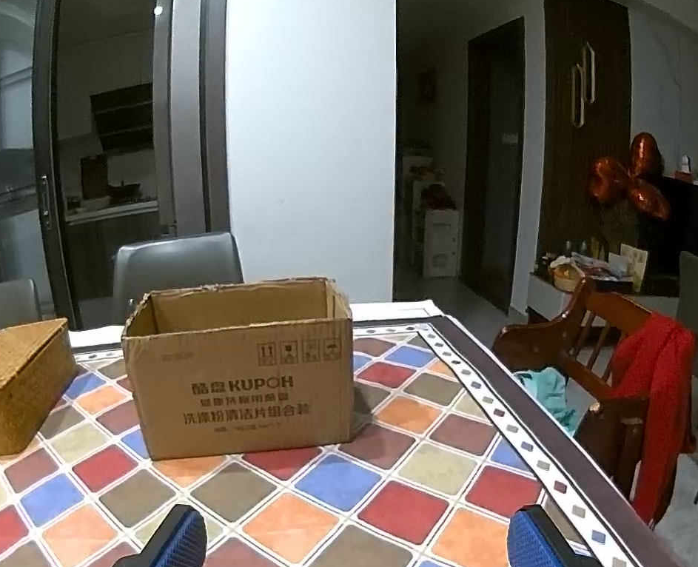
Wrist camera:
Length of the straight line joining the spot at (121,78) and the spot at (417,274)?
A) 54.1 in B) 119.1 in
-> B
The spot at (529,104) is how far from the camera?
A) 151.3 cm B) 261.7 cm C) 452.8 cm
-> B
